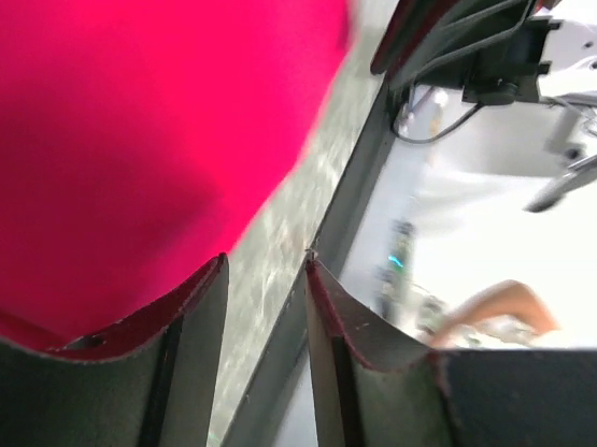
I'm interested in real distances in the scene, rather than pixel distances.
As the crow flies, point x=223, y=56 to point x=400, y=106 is 0.37 m.
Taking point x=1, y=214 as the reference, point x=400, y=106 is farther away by 0.39 m.
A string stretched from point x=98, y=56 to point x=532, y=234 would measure 1.17 m.
